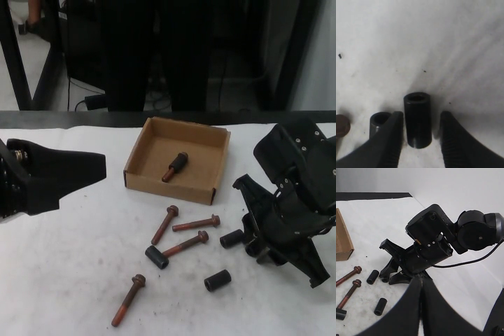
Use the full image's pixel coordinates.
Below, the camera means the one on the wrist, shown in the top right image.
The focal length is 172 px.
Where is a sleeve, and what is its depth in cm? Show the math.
Pixel: (418, 120)
Opposite edges: (416, 92), (419, 148)
Size in pixels = sqrt((419 - 416)**2 + (148 - 92)**2) = 56 px
True size ~ 3.8 cm
Distance from the camera = focal length * true size / size in pixels = 172 * 3.8 / 56 = 11.7 cm
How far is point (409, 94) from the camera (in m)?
0.122
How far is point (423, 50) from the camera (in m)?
0.114
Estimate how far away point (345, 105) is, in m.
0.148
